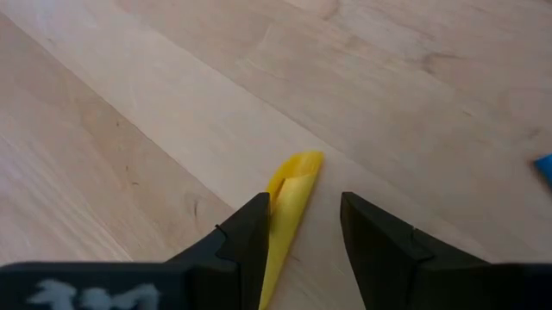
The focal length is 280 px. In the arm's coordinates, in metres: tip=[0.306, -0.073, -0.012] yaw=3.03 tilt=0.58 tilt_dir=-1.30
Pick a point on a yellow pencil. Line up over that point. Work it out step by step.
Yellow pencil: at (289, 202)
Going straight down, the gripper lands at: (304, 202)
Offset right in the picture ~ -0.005 m
Offset up in the picture ~ 0.000 m
Picture right, in the arm's axes = (cos(yaw), sin(yaw)) = (cos(3.03), sin(3.03)) = (-0.994, 0.111)
Picture up, in the arm's axes = (-sin(yaw), cos(yaw)) = (-0.111, -0.994)
Move = offset right * picture right + offset up * picture up = -0.005 * (-0.994, 0.111) + 0.000 * (-0.111, -0.994) = (0.005, -0.001) m
New position = tip + move = (0.306, -0.073) + (0.005, -0.001) = (0.311, -0.074) m
Length of the move = sqrt(0.005**2 + (-0.001)**2) = 0.005 m
Lined up already (within 0.02 m)? 0.005 < 0.02, so yes
